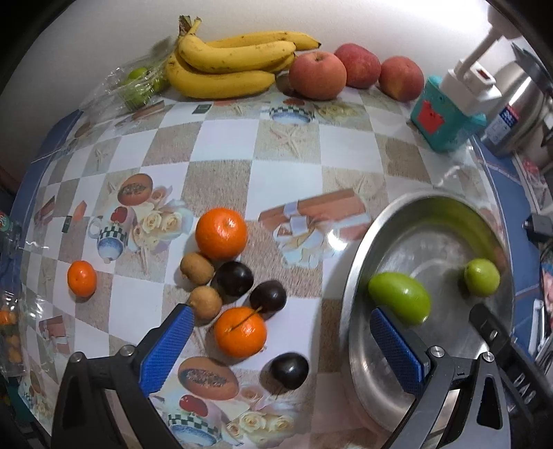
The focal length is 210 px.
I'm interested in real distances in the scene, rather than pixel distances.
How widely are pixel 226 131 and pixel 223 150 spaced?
0.028m

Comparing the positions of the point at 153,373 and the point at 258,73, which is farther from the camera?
the point at 258,73

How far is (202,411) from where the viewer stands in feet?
0.428

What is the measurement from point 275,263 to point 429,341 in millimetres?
165

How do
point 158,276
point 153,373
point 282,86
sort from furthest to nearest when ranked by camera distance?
point 282,86 → point 158,276 → point 153,373

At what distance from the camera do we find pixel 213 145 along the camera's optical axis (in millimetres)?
200

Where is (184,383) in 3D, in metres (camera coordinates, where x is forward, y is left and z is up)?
(0.138, 0.082, -0.119)

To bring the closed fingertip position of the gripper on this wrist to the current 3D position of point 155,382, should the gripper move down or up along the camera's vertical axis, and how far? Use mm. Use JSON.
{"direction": "down", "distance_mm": 20}

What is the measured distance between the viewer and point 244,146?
200 millimetres

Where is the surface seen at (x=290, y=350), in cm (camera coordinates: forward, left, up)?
(15.0, -0.8, -8.3)

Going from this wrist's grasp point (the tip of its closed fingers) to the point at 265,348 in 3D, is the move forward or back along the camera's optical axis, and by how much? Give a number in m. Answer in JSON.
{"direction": "forward", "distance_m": 0.020}

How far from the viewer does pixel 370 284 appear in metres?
0.150

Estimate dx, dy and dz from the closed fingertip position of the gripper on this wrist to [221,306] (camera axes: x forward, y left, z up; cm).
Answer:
(1.9, 4.3, -1.2)

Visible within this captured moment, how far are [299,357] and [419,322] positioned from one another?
0.096 m

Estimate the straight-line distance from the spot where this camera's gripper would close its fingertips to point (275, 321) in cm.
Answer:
3.7

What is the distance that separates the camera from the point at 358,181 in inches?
7.49

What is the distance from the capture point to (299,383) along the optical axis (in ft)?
0.414

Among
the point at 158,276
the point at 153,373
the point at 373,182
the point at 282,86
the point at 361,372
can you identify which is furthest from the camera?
the point at 282,86

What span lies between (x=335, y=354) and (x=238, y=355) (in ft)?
0.250

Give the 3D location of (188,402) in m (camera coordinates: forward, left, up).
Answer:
(0.132, 0.079, -0.137)

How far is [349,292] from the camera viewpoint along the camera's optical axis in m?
0.131

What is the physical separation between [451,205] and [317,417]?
0.761 feet

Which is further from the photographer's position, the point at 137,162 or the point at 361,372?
the point at 137,162

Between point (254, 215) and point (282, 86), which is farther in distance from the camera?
point (282, 86)

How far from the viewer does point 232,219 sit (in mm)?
149

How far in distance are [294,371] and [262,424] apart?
69 mm

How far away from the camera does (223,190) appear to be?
18.7 cm
